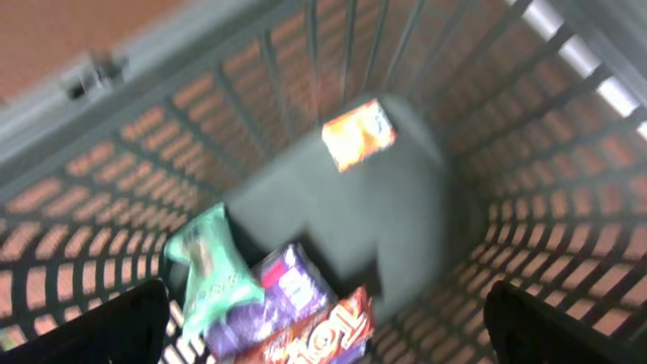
Query: how much distance between gripper fingers and the pale teal pack @ (223, 287)
Answer in a sentence.
Result: The gap between the jaw tips and the pale teal pack @ (223, 287) is about 26.0 cm.
Query: Is the purple packet @ (299, 293) to your left, gripper-wise? True or false?
Result: true
Query: How far is the purple packet @ (299, 293) in front of your fingers, counting only the direction they point? Answer in a sentence.
Result: The along-axis distance from the fingertips to the purple packet @ (299, 293) works out to 18.4 cm.
